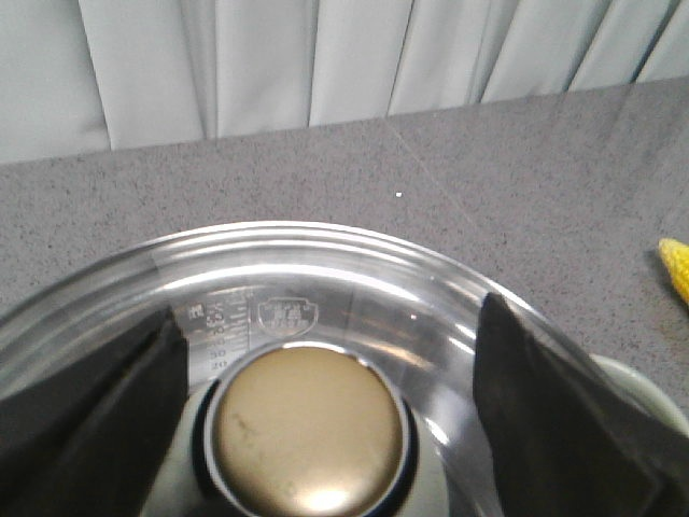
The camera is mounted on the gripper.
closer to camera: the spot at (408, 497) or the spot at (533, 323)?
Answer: The spot at (408, 497), it seems.
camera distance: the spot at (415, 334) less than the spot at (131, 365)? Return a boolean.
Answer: False
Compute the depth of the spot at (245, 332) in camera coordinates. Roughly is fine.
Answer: Its depth is about 23 cm.
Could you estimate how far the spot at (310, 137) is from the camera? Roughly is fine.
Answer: 53 cm from the camera.
